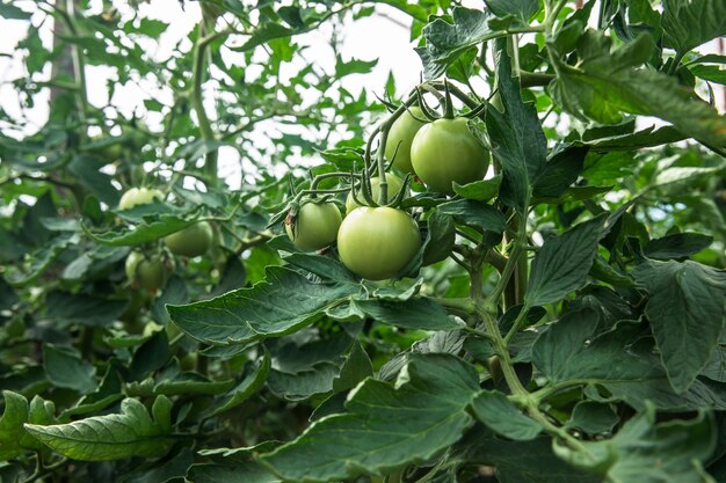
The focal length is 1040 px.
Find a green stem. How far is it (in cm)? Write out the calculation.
Position in the image: (201, 100)
Opposite edges: (200, 21), (210, 180)
Size in pixels = √((210 − 200)² + (180 − 21)²) = 159 px
Actual size ≈ 20.4 cm
Distance from the camera = focal length × actual size ÷ size in pixels = 1040 × 20.4 ÷ 159 = 133.4 cm
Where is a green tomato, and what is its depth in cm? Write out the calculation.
Position in the image: (378, 242)
Opposite edges: (338, 248), (420, 235)
Size in pixels = √((420 − 338)² + (248 − 235)²) = 83 px
Actual size ≈ 6.2 cm
Distance from the camera = focal length × actual size ÷ size in pixels = 1040 × 6.2 ÷ 83 = 77.7 cm
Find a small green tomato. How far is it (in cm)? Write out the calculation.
Position in the image: (314, 226)
Opposite edges: (292, 241), (339, 210)
Size in pixels = √((339 − 292)² + (241 − 210)²) = 56 px
Actual size ≈ 4.5 cm
Distance from the camera = focal length × actual size ÷ size in pixels = 1040 × 4.5 ÷ 56 = 83.6 cm
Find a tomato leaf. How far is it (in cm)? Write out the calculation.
Position in the image: (515, 137)
Opposite edges: (503, 42), (523, 211)
Size in pixels = √((523 − 503)² + (211 − 42)²) = 170 px
Actual size ≈ 12.5 cm
Distance from the camera = focal length × actual size ÷ size in pixels = 1040 × 12.5 ÷ 170 = 76.5 cm
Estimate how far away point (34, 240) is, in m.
1.524
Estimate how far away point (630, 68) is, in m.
0.666
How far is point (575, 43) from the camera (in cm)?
70.2
